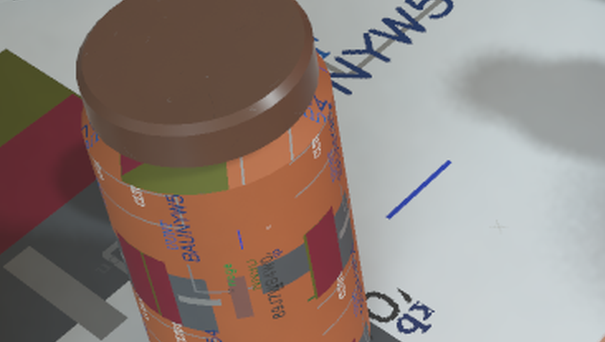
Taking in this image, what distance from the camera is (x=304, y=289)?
426 millimetres

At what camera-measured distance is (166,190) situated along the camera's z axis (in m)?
0.39

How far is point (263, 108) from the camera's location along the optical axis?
0.38 metres

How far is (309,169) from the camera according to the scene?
1.313 ft

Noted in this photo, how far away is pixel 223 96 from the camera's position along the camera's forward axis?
382 millimetres

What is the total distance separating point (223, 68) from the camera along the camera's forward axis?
1.276 feet
